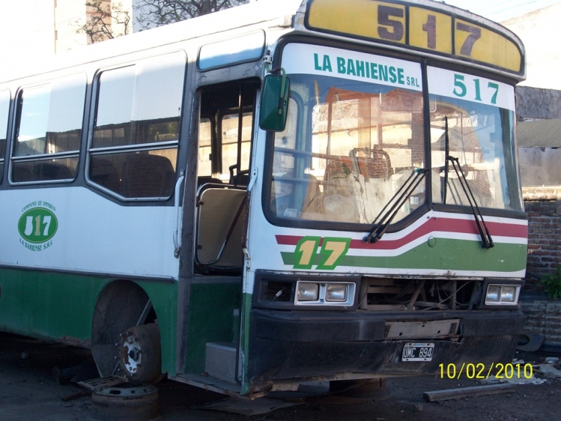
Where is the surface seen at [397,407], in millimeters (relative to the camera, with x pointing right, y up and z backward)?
(1036, -1743, -6407)

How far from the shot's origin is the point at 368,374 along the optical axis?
5.01 m

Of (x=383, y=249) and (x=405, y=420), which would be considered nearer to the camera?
(x=383, y=249)

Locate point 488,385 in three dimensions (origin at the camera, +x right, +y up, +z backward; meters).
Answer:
(2.07, -1.74, -7.17)

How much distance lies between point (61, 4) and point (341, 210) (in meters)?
33.2

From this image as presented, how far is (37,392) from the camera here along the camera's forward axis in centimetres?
678

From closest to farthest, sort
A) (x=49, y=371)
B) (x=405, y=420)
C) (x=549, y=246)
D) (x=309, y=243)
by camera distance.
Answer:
(x=309, y=243), (x=405, y=420), (x=49, y=371), (x=549, y=246)

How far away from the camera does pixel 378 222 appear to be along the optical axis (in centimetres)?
491

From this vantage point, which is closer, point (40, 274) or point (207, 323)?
point (207, 323)

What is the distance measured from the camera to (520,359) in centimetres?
840

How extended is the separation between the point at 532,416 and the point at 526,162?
34.5ft

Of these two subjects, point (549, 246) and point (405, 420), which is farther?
point (549, 246)

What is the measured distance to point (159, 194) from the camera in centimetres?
557

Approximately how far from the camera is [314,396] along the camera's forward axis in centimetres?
664

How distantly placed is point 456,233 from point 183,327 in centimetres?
211

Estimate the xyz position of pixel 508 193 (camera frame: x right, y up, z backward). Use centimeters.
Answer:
(182, 13, -577)

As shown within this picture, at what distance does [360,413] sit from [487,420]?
1.06m

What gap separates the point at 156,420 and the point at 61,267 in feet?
5.64

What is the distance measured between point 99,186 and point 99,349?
1.39 meters

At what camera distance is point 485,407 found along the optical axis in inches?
255

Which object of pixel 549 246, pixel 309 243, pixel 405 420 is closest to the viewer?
pixel 309 243

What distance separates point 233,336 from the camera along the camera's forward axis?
17.8 feet

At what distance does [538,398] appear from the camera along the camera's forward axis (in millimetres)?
6857
